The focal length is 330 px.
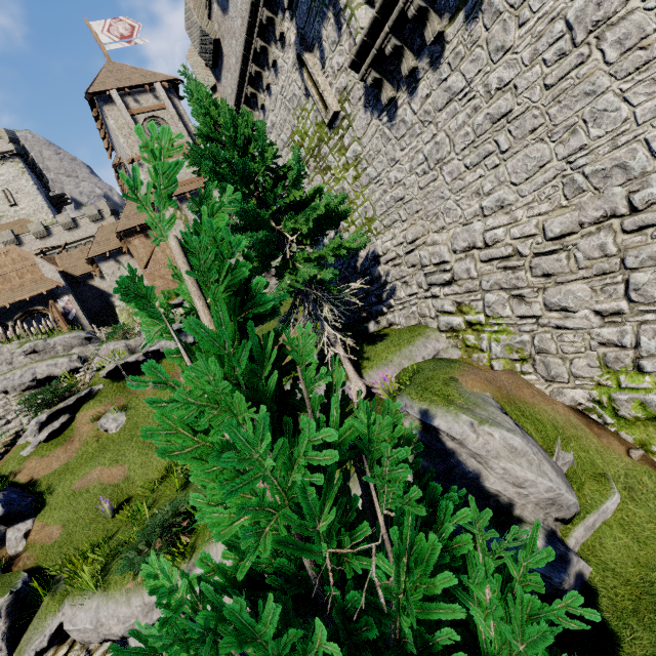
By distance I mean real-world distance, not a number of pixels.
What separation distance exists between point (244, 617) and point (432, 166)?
9.47 meters

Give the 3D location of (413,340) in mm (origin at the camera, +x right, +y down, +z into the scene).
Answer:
(2524, 378, 9672)

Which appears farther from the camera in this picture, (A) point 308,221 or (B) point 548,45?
(A) point 308,221

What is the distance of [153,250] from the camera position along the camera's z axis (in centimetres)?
2773

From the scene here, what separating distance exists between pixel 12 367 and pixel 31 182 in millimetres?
39431

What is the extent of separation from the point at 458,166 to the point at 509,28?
8.19 feet

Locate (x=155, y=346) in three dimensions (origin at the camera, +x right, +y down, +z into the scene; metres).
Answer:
(-8.94, 0.98, 16.97)

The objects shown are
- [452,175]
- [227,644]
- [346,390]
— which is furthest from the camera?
[346,390]

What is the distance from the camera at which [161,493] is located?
11.6 meters

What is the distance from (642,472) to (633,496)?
0.46 m

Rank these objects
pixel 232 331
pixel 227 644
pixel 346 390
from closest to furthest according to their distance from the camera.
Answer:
pixel 227 644
pixel 232 331
pixel 346 390

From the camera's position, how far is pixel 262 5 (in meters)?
10.2

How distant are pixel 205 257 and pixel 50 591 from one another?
13530 millimetres

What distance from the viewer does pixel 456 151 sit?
25.4ft

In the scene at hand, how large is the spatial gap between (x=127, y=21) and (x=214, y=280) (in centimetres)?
4260

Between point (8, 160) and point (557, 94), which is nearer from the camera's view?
point (557, 94)

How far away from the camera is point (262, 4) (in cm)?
1013

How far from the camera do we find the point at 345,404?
175 centimetres

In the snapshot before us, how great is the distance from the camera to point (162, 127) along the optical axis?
4.55 ft

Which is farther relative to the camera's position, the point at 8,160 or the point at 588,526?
the point at 8,160

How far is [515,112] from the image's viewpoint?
253 inches

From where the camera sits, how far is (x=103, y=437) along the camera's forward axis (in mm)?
14273

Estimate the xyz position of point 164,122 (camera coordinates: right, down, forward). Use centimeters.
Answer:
(-1327, -1668, 2662)
